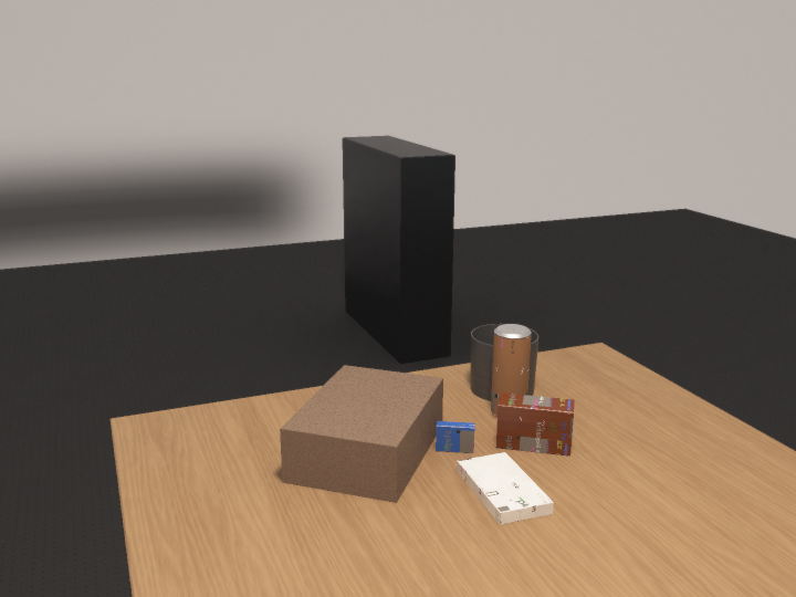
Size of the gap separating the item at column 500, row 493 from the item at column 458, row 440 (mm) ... 37 millimeters
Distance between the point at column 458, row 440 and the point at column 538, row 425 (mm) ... 109 millimeters
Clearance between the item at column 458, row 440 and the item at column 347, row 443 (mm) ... 8 millimeters
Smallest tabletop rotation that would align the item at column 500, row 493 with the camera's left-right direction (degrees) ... 71 deg
